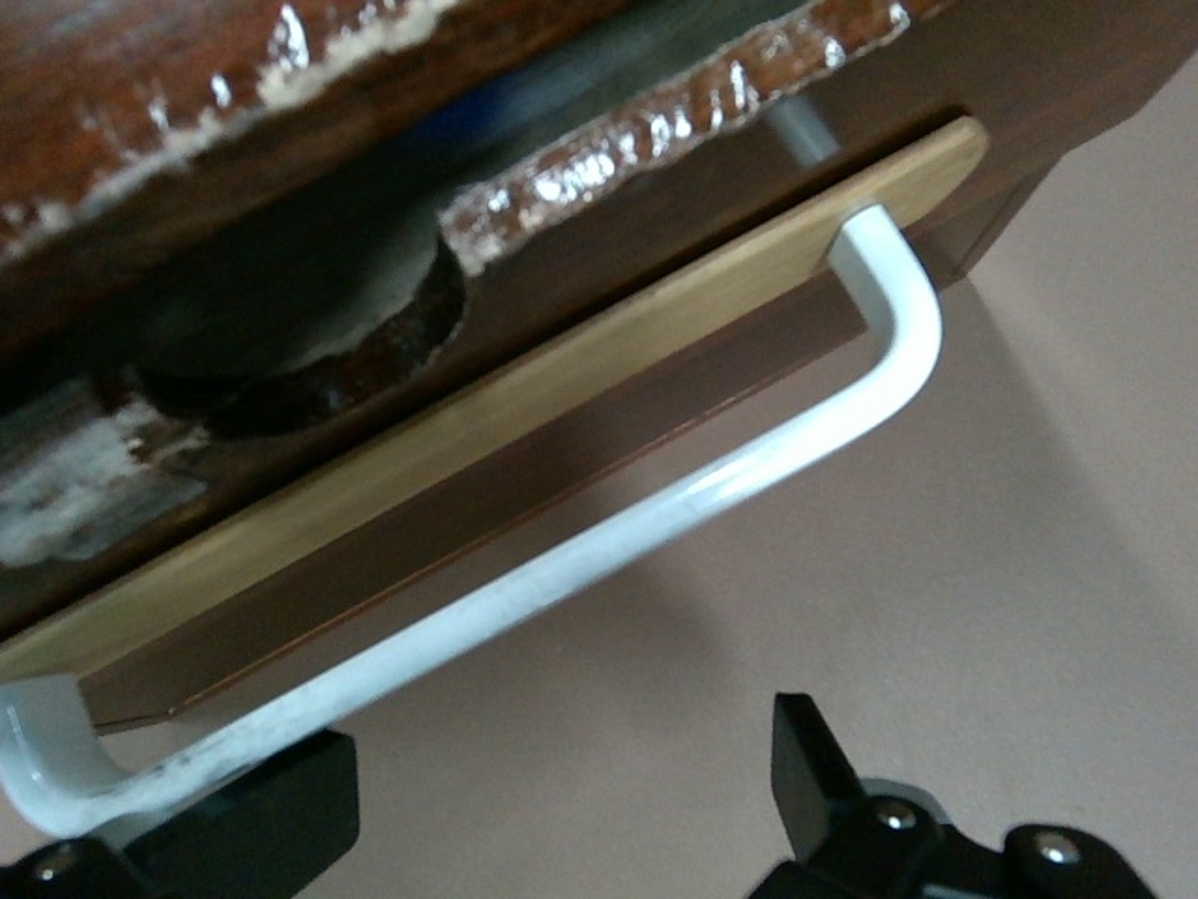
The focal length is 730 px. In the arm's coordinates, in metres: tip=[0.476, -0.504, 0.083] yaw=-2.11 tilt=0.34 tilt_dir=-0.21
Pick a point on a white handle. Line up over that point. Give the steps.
White handle: pixel (60, 778)
Spot straight below the gripper: (608, 694)
Gap right in the picture ~ -0.078 m
Gap up in the picture ~ 0.000 m
Picture right, in the arm's axes = (cos(yaw), sin(yaw)) = (cos(-2.11), sin(-2.11)) = (-0.513, -0.858)
Picture up, in the arm's axes = (-sin(yaw), cos(yaw)) = (0.858, -0.513)
Move = gap right * picture right + gap up * picture up = -0.078 * (-0.513, -0.858) + 0.000 * (0.858, -0.513) = (0.040, 0.067) m
Goal = tip + move = (0.476, -0.504) + (0.040, 0.067) = (0.516, -0.437) m
Length of the move = sqrt(0.040**2 + 0.067**2) = 0.078 m
Lined up to begin with (within 0.02 m)? 0.078 >= 0.02, so no
